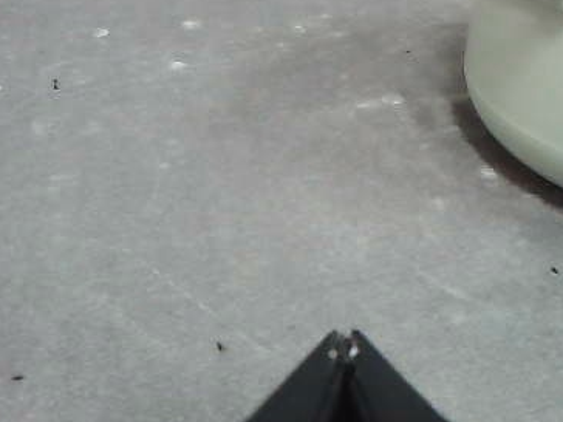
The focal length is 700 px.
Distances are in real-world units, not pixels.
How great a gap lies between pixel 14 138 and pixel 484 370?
0.289m

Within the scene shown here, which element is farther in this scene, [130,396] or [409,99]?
[409,99]

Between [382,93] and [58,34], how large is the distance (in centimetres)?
24.9

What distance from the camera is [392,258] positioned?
1.014ft

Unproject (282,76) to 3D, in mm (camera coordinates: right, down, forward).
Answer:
(1, -89, 463)

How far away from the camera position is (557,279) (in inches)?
11.53

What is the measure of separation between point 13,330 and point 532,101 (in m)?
0.241

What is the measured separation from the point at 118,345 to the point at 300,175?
5.32 inches

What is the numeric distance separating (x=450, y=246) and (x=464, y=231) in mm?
13

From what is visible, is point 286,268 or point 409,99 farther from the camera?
point 409,99

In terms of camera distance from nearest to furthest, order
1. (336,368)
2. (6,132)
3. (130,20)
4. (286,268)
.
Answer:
1. (336,368)
2. (286,268)
3. (6,132)
4. (130,20)

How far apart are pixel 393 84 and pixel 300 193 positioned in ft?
0.447

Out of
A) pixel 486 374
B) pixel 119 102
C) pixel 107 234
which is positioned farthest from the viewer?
pixel 119 102

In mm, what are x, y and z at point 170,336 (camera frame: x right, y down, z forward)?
(-43, 49, 278)

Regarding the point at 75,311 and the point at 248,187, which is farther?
the point at 248,187

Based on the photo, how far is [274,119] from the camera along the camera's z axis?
1.364 ft

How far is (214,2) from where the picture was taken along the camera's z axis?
22.79 inches

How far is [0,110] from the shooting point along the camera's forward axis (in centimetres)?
43.6

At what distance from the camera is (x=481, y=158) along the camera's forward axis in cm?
37.3

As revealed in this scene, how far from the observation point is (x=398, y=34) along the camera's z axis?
1.693ft

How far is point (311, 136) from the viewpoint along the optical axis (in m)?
0.399

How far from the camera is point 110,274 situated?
0.309m

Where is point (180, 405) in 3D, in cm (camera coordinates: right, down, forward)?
(-3.5, 6.8, 25.1)
